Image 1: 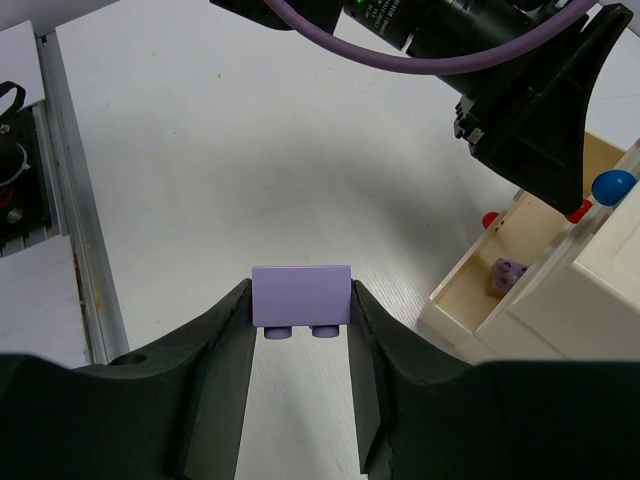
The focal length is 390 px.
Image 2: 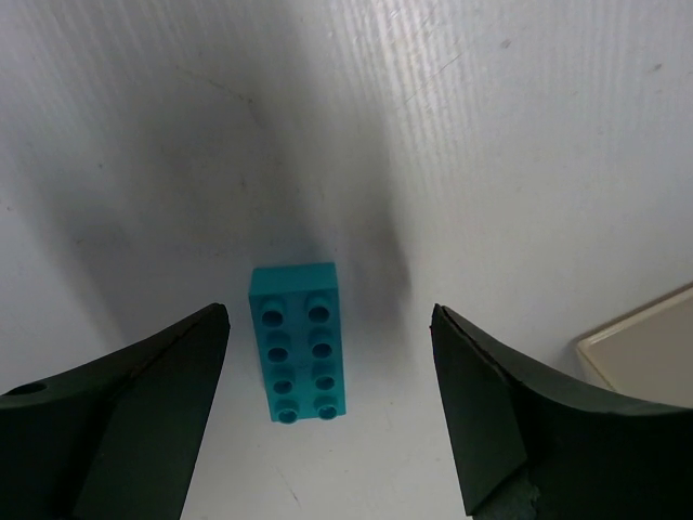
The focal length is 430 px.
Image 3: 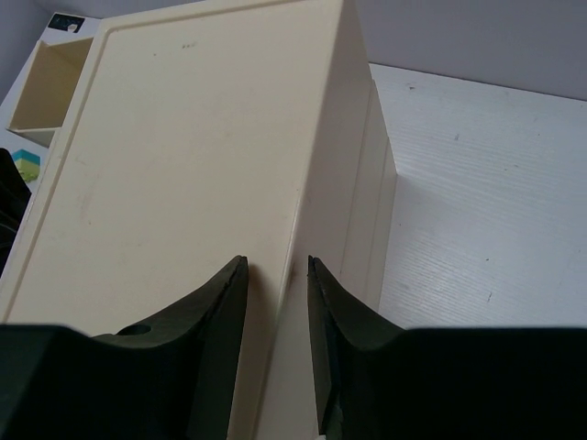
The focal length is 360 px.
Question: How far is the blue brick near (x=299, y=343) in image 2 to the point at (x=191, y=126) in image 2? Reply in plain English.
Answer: Roughly 83 millimetres in a straight line.

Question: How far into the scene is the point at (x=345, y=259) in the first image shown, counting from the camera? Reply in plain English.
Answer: Maybe 415 millimetres.

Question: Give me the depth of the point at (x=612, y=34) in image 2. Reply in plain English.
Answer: I'd say 131 millimetres.

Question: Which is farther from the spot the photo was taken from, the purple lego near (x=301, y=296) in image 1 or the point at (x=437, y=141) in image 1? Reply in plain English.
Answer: Probably the point at (x=437, y=141) in image 1.

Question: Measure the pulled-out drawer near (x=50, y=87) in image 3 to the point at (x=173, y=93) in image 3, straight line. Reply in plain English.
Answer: approx 144 millimetres

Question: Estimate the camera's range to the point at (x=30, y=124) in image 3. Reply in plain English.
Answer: Maybe 257 millimetres.

